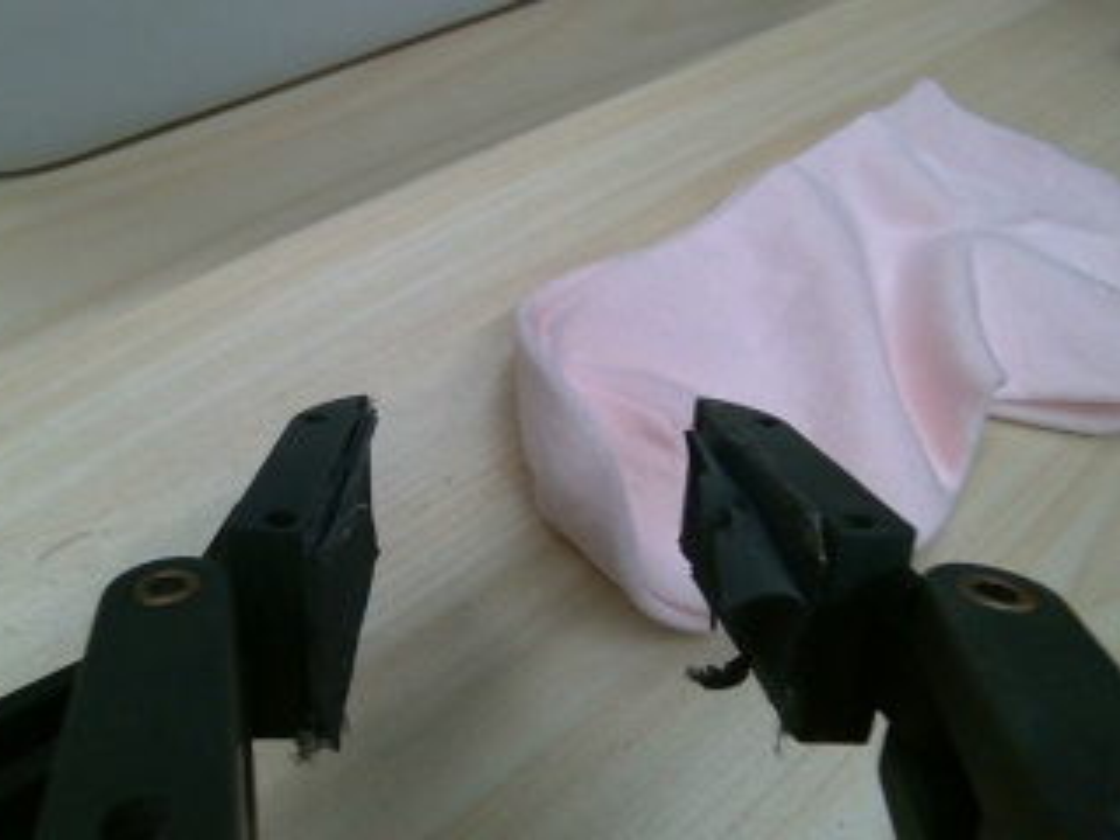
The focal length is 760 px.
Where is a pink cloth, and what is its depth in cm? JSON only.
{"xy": [901, 295], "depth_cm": 17.7}
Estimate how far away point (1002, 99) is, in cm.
22.8
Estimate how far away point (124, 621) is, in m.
0.07
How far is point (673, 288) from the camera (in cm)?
16.4
